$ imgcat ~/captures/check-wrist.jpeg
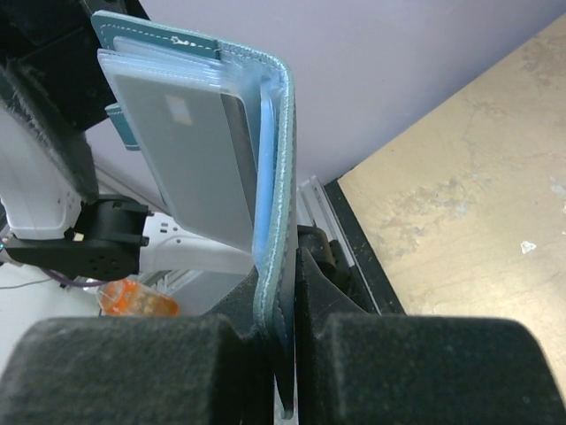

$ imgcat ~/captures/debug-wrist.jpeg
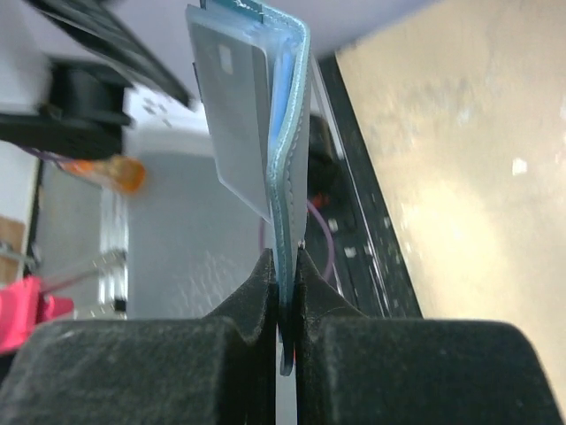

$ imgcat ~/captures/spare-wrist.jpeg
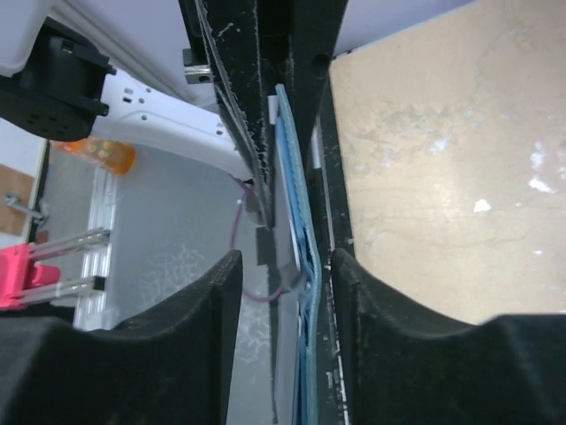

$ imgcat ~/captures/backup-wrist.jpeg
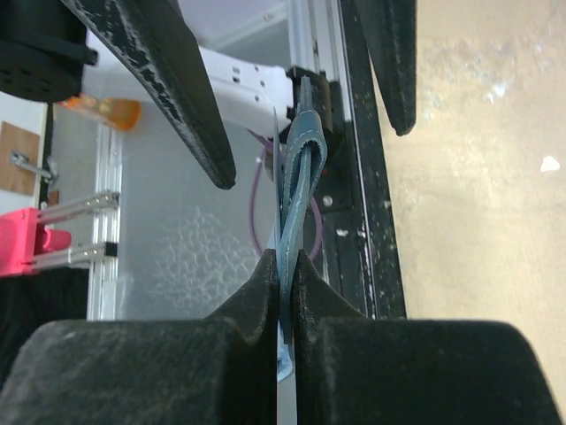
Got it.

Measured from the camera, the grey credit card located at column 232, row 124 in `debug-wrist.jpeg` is 171 millimeters away.
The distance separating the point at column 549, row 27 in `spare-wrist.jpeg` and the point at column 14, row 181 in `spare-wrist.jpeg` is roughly 2926 millimeters.
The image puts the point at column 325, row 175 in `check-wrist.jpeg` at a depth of 782 millimeters.
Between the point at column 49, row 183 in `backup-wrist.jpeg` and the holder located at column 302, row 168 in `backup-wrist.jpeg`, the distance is 2860 millimeters.
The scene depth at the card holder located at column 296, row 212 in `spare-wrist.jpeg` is 130 millimeters.
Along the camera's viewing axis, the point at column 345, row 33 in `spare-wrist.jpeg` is 627 millimeters out.
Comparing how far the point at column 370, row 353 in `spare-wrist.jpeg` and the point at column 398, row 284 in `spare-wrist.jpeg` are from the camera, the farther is the point at column 398, row 284 in `spare-wrist.jpeg`.
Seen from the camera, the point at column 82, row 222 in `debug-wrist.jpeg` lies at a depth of 2213 millimeters.
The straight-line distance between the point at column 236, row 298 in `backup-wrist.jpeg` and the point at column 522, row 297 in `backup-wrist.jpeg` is 401 millimeters.
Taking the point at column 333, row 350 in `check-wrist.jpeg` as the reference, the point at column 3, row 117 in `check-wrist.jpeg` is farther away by 248 millimeters.
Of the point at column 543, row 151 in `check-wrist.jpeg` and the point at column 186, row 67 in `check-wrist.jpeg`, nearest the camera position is the point at column 186, row 67 in `check-wrist.jpeg`.
